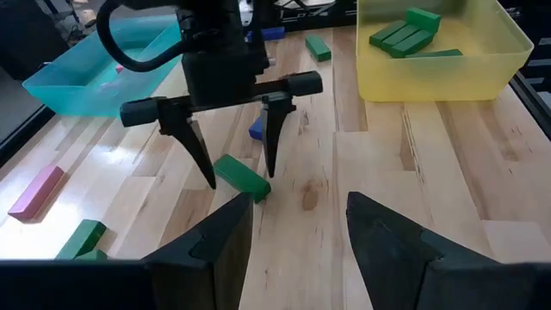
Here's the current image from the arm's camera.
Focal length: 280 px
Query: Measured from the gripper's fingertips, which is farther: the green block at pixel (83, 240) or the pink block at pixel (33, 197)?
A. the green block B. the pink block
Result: B
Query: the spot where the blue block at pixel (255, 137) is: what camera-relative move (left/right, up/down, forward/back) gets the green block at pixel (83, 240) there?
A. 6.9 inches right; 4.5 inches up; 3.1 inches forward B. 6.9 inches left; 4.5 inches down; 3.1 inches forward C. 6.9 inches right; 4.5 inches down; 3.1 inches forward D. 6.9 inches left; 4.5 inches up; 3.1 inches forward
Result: A
